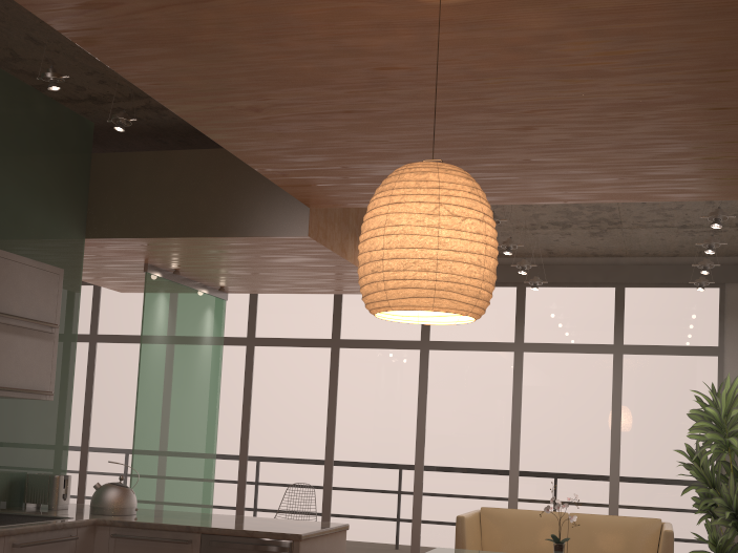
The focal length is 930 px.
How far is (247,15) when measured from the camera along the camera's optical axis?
3.22m

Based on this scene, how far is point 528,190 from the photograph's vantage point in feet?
16.7

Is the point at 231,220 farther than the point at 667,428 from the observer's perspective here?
No

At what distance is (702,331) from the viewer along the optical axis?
9.10 meters

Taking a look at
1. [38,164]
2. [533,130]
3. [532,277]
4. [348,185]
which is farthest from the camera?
[532,277]

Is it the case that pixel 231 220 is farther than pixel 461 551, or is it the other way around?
pixel 461 551

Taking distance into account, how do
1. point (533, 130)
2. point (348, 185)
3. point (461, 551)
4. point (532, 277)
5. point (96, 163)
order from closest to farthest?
point (533, 130) → point (348, 185) → point (96, 163) → point (461, 551) → point (532, 277)

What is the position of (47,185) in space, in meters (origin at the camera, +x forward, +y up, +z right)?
(5.87, 0.55, -1.97)

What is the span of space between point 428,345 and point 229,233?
174 inches

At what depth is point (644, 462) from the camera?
903 cm

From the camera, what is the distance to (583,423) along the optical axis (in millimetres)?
9293

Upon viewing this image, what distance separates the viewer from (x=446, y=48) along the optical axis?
3.37m

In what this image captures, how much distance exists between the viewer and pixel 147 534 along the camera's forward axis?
16.2ft

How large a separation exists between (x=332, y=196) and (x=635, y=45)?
252 centimetres

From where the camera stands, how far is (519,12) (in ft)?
10.0

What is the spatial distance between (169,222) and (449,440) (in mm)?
4683

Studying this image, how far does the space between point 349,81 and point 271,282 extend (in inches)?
156

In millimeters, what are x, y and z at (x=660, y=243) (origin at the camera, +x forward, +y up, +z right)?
(8797, 311, 2789)

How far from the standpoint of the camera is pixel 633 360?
925cm

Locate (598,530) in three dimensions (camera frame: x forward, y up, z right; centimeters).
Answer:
(786, -222, 201)

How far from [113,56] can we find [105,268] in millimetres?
3885

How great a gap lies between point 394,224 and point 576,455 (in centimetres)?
724

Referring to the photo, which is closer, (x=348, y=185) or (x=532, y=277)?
(x=348, y=185)
